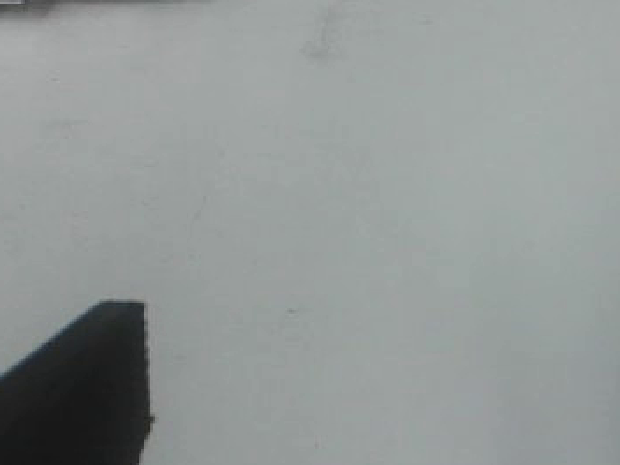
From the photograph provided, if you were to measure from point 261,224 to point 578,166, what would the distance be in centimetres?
16.6

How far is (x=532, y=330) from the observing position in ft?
1.303

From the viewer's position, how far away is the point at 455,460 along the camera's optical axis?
1.209ft

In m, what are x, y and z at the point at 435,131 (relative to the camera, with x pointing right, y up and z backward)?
(0.068, 0.054, -0.468)

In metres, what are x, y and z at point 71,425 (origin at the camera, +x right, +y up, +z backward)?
(-0.025, -0.020, -0.099)

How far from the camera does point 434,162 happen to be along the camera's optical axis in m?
0.456

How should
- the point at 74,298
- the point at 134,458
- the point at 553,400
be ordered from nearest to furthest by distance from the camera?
the point at 134,458
the point at 553,400
the point at 74,298

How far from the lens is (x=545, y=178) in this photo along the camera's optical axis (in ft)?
1.456

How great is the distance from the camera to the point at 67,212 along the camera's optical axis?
459 mm

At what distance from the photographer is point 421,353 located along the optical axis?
396mm

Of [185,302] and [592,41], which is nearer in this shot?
[185,302]

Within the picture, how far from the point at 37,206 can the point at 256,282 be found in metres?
0.123

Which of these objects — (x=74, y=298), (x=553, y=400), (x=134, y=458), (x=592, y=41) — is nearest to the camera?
(x=134, y=458)

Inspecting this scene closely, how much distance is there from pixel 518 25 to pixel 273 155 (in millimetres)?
171

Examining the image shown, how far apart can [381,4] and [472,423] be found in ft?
0.881

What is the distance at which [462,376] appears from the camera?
38.8 cm

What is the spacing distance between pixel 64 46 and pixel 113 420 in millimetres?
453

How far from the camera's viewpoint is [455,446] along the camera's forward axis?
372 millimetres

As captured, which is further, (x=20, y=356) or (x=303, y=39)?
(x=303, y=39)

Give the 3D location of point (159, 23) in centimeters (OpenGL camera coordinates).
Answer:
(-9.1, 12.6, -53.3)

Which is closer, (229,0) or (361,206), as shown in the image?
(361,206)

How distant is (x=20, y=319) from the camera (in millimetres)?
427

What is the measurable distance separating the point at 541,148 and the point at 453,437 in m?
0.164
